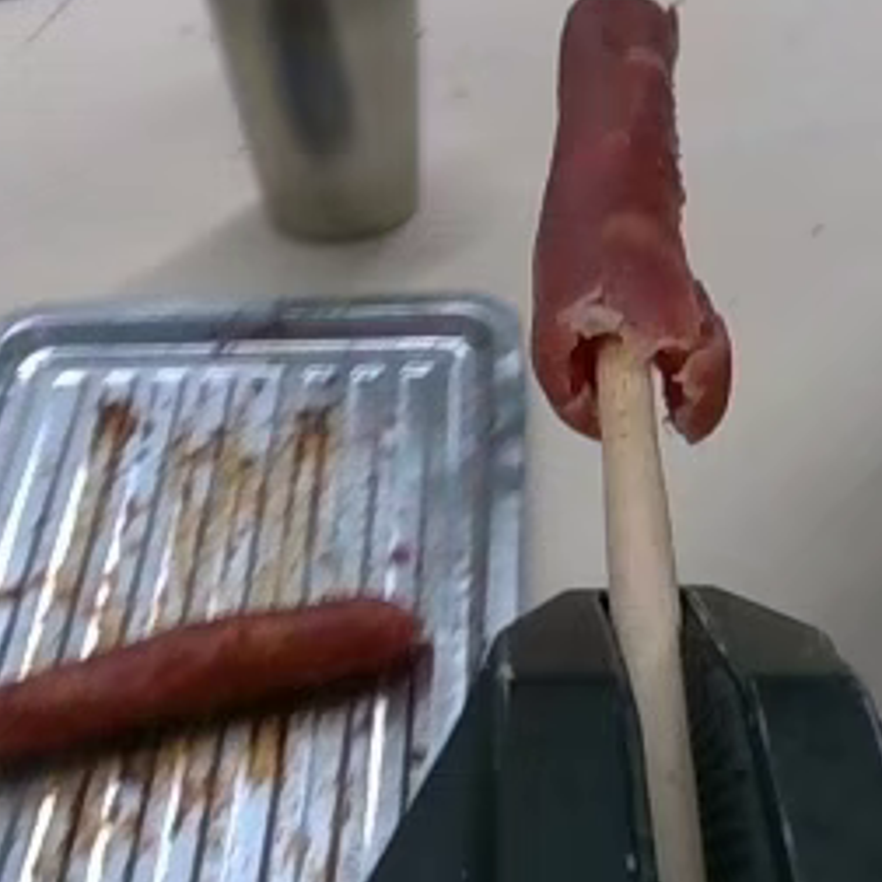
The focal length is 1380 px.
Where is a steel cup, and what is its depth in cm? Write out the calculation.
Position in the image: (309, 47)
Endpoints: (225, 75), (416, 18)
Size in the image = sqrt((416 - 225)^2 + (75 - 18)^2) = 199 px
True size ≈ 5.2 cm
Depth = focal length * true size / size in the image = 1380 * 5.2 / 199 = 36.1 cm
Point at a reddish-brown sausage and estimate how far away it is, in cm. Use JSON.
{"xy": [621, 187], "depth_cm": 14.0}
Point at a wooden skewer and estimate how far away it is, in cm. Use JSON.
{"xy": [635, 547], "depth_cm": 10.2}
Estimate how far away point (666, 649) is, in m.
0.09
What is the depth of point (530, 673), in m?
0.08
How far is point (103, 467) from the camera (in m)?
0.32
